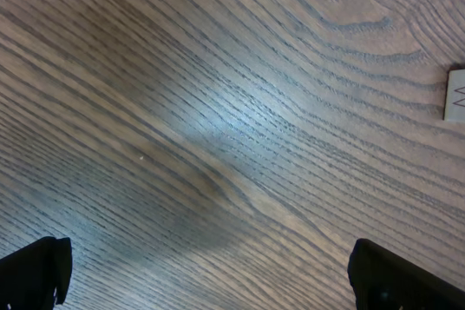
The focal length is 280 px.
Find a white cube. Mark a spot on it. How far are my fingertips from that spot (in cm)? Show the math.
Where the fingertips would meet: pixel (196, 254), depth ≈ 9.5 cm
White cube: pixel (461, 95), depth ≈ 16.4 cm
Ahead = object depth − fingertip depth = 16.4 − 9.5 = 6.9 cm
Right of the fingertips ≈ 15.5 cm
Down from the fingertips ≈ -6.8 cm
Straight-line distance = √(ahead² + right² + down²) = √(6.9² + 15.5² + (-6.8)²) = 18.3 cm
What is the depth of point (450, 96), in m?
0.17
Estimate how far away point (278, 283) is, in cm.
18.3
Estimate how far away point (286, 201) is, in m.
0.17
